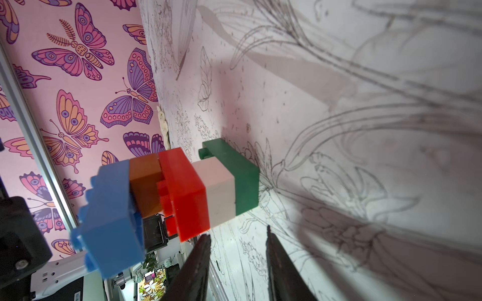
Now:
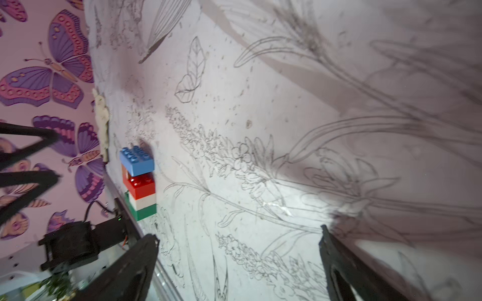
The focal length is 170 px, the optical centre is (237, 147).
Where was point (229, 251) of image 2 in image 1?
[251, 259]
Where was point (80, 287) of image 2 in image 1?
[166, 265]
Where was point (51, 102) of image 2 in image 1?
[133, 121]
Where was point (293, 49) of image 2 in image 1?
[272, 38]
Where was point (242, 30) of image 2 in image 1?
[231, 29]
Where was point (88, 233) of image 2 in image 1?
[158, 226]
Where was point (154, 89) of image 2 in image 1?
[186, 101]
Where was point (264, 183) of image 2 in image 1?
[268, 192]
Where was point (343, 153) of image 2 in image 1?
[338, 159]
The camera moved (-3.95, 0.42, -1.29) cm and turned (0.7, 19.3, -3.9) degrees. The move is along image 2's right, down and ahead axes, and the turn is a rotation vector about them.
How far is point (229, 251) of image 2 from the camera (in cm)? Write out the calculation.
Same point in image 1: (251, 259)
Lens distortion: small, but non-square pixels can throw off triangulation
Depth by eye: about 16.7 cm
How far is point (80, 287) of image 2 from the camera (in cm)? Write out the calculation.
Same point in image 1: (166, 265)
Lens distortion: small, but non-square pixels can throw off triangulation
Depth by eye: about 62.7 cm
